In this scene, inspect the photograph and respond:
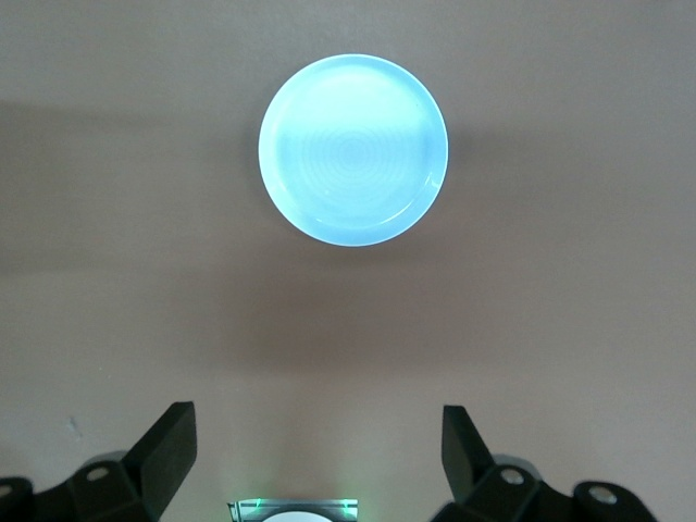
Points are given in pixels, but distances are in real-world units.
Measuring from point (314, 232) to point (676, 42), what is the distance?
38.6 centimetres

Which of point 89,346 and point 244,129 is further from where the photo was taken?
point 89,346

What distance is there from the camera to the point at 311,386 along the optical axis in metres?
0.55

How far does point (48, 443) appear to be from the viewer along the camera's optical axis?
0.59 meters

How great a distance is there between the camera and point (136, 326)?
51.4 cm

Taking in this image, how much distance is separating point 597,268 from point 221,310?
1.450 ft

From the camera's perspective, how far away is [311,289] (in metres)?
0.49

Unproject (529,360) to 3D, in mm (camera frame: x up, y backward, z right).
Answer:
(-124, -532, 226)

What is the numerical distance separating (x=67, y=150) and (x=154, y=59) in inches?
5.32

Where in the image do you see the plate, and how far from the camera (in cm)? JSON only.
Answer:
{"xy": [353, 150], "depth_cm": 42.7}

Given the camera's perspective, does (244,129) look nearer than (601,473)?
Yes

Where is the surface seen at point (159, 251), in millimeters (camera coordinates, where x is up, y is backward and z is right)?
(12, -473, -216)

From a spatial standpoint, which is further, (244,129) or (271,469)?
(271,469)

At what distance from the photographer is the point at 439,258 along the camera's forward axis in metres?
0.48

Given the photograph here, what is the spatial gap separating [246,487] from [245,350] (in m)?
0.25

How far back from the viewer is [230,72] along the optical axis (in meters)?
0.40

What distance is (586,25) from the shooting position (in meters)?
0.38

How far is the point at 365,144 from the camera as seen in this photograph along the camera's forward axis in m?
0.42
